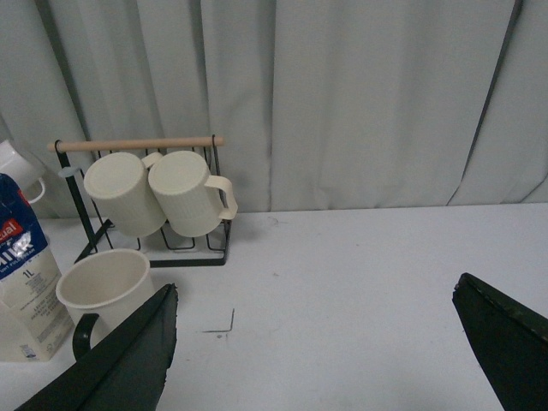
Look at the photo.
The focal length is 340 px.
**What is the full left/right, up/down, forward/back move of the jaws toward the milk carton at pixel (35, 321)? No need to be exact.**
left 26 centimeters / down 21 centimeters / forward 17 centimeters

**Does the cup at pixel (109, 282) appear on the right-hand side relative to the gripper?**
no

**Is the small white mug at pixel (115, 180) sitting left or right of the fingertips?**
left

**Find the distance between the small white mug at pixel (115, 180) and the camera. No need to be exact.**
~42 centimeters

**What is the remaining forward travel for the fingers to reach the cup at pixel (109, 282)? No need to be exact.**
~24 centimeters

